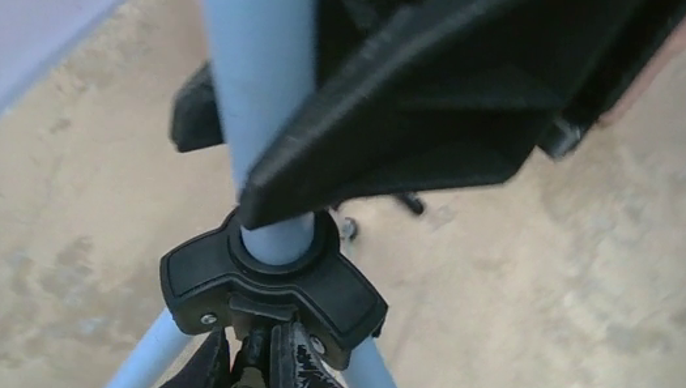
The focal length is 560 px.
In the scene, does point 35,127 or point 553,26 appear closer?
point 553,26

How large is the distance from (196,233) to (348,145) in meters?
0.39

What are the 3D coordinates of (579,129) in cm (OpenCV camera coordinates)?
(6.1, -1.6, 15.3)

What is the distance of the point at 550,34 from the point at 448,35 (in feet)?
0.12

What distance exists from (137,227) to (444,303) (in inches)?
10.58

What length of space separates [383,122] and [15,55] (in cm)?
61.8

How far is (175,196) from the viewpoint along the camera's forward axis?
19.79 inches

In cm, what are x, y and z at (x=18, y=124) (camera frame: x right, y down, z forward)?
(-33.4, -7.2, 55.5)

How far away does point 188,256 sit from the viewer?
15.0 cm

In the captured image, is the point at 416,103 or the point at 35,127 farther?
the point at 35,127

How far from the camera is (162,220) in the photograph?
0.49 meters

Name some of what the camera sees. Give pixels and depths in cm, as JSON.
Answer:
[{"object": "black tripod hub", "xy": [273, 286], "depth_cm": 14.2}, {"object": "small black knob", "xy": [250, 365], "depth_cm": 13.5}]

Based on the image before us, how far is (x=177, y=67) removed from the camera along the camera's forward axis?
2.026ft

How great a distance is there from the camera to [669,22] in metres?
0.13

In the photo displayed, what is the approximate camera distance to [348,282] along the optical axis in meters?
0.15

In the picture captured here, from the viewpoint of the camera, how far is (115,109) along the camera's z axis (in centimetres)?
57.4

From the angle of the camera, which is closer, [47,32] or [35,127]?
[35,127]

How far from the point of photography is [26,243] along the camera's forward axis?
0.46 meters
